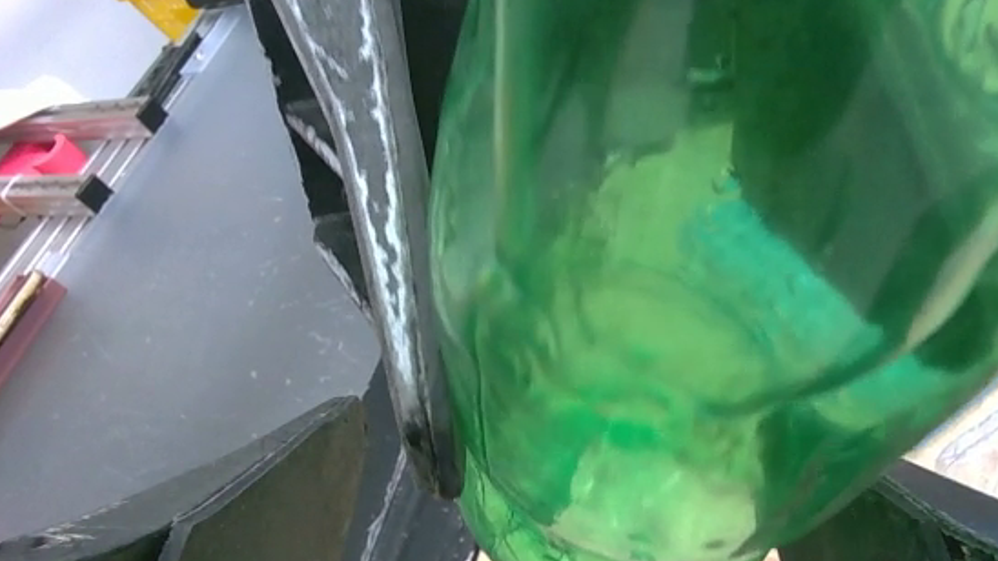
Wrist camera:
The left/right displacement of the labelled bottle at pixel column 785, row 159 relative to the tool tip is 1.9 cm right.
